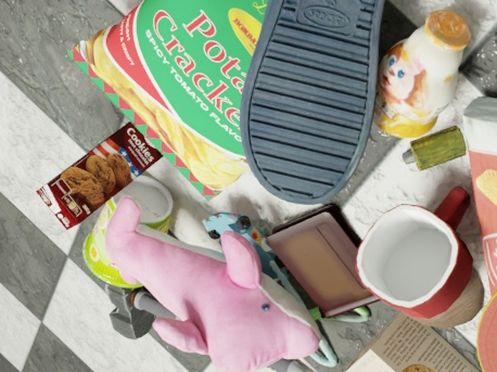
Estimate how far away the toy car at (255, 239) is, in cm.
107.4
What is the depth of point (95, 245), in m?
1.107
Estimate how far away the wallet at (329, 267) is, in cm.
101.4
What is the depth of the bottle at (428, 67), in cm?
76.7
